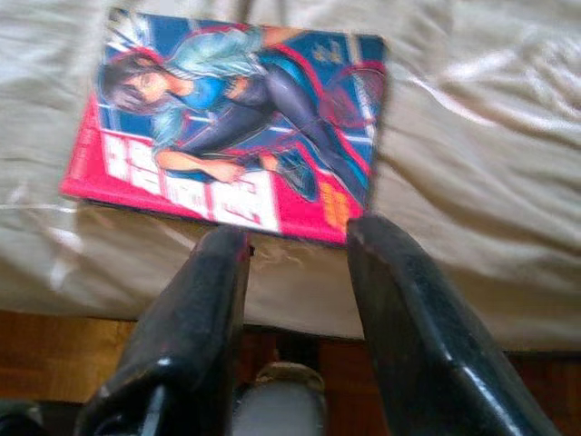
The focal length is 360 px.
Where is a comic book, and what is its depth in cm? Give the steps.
Position in the image: (241, 124)
Opposite edges: (89, 99), (374, 142)
Apparent size = sqrt((374 - 89)^2 + (142 - 99)^2) = 288 px
Physical size: about 21.0 cm
Distance = focal length * physical size / apparent size = 360 * 21.0 / 288 = 26.2 cm
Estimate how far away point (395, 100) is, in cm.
25.7
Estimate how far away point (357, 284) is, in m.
0.095
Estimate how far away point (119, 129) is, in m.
0.262
